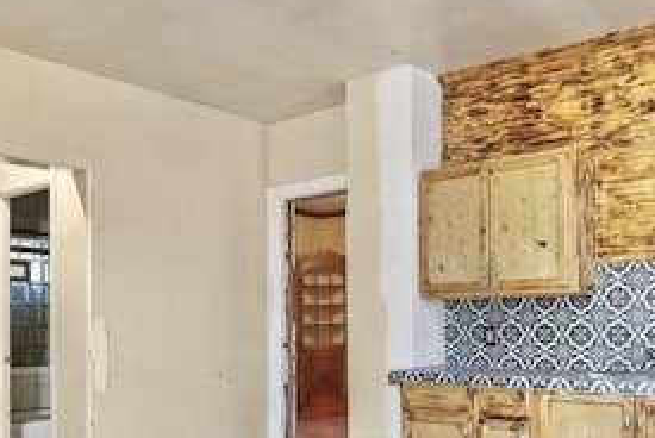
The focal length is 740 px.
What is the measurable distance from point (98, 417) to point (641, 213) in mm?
3349

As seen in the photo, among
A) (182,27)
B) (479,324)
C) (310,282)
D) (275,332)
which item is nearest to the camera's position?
(182,27)

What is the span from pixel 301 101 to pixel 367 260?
1.32 metres

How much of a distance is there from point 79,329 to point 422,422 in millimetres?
2191

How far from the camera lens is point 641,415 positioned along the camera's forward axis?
3.51 m

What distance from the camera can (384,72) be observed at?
478cm

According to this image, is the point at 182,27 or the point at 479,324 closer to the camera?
the point at 182,27

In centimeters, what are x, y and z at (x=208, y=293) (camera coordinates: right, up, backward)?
(-86, -55, -523)

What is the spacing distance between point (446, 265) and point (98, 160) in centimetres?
222

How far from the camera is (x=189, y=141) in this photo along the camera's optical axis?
5.24 metres

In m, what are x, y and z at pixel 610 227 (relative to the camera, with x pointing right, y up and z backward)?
(1.56, -0.07, -4.25)

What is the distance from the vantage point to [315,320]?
9637mm

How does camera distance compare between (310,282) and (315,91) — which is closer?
(315,91)

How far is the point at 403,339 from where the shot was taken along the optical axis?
4.53m

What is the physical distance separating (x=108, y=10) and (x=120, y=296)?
1.76 m

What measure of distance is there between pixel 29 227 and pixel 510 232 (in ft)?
14.2

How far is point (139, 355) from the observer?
4684mm

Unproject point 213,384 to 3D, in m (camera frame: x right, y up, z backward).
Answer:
(-0.83, -1.19, -5.16)

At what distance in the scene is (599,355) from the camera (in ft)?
13.8

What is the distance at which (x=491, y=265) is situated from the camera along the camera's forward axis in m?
4.31

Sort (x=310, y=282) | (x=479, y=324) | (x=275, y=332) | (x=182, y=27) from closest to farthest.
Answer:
(x=182, y=27) < (x=479, y=324) < (x=275, y=332) < (x=310, y=282)

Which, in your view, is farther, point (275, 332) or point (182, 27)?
point (275, 332)

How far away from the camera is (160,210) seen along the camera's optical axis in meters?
4.96
